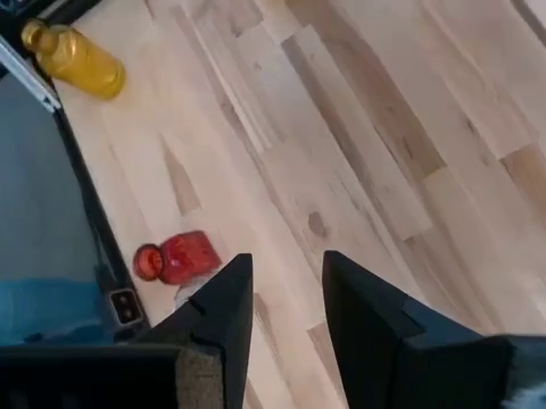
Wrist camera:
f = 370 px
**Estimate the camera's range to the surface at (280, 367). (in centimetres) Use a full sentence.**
The distance between the lens and the surface at (280, 367) is 42.7 cm.

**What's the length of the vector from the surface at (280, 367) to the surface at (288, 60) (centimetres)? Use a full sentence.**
The direct distance between the surface at (280, 367) and the surface at (288, 60) works out to 36.8 cm.

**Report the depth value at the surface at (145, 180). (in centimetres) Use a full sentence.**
From the lens, the surface at (145, 180) is about 48.9 cm away.

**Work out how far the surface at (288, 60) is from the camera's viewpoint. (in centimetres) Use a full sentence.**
From where the picture was taken, the surface at (288, 60) is about 45.7 cm away.

